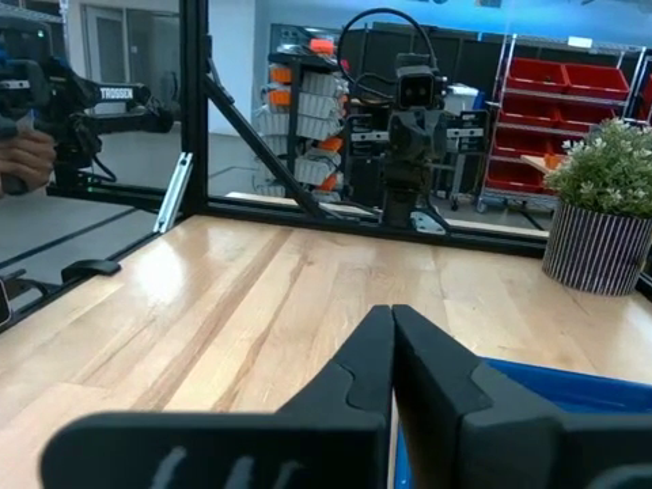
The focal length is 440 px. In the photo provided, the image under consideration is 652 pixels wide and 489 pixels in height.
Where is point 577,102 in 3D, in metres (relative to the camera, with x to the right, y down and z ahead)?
(1.948, -1.097, 3.293)

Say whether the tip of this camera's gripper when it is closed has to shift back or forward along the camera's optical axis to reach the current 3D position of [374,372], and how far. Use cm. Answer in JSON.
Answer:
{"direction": "back", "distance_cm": 4.0}

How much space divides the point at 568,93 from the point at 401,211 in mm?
3308

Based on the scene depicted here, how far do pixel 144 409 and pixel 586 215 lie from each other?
54.9cm

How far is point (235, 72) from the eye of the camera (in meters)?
4.29

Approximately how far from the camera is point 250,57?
4.24m

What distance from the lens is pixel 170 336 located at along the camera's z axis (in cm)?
41.2

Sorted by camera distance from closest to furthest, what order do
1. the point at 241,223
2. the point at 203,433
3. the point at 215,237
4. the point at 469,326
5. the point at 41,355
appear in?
the point at 203,433 < the point at 41,355 < the point at 469,326 < the point at 215,237 < the point at 241,223

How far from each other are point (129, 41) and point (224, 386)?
501.8cm

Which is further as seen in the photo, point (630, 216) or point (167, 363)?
point (630, 216)

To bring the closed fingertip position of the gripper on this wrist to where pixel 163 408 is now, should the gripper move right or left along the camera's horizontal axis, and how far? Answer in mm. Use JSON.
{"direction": "left", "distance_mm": 133}

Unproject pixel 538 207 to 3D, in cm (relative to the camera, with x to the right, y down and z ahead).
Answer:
(179.0, -31.4, 361.3)

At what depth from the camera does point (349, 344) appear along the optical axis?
82 millimetres

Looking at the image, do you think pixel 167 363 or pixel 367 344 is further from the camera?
pixel 167 363

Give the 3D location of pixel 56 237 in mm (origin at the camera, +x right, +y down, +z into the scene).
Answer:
(-1759, -49, 2930)

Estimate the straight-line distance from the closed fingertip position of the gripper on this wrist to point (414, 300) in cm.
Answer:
42.2

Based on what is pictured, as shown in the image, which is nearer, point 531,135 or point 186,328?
point 186,328

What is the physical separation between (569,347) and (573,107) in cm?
352.6

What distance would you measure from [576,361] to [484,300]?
13.2cm

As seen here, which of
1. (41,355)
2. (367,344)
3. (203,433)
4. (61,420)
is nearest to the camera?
(203,433)

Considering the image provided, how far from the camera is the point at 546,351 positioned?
436 mm

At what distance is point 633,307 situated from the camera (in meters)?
0.55

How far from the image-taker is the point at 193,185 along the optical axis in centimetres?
73.7

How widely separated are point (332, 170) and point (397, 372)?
8.788 ft

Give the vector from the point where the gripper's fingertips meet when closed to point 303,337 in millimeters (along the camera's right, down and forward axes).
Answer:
(-37, 71, 318)

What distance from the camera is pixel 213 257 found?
592 millimetres

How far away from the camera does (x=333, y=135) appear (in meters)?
2.60
